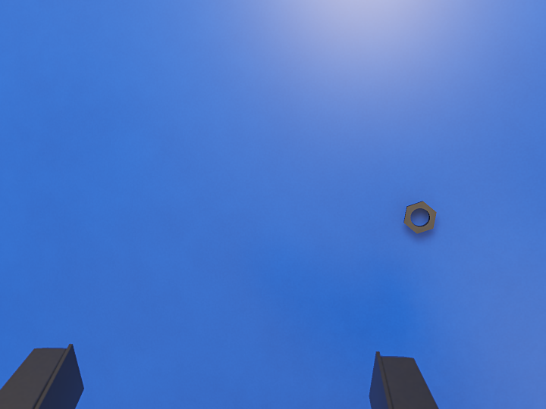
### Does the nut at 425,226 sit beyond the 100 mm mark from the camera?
Yes.

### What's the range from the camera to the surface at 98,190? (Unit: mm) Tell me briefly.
Roughly 196 mm from the viewpoint.

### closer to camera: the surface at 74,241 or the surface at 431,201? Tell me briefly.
The surface at 431,201, it seems.

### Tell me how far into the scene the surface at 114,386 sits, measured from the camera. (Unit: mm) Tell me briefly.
Close to 197 mm.

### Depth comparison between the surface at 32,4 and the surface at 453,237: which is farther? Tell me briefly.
I'd go with the surface at 32,4.

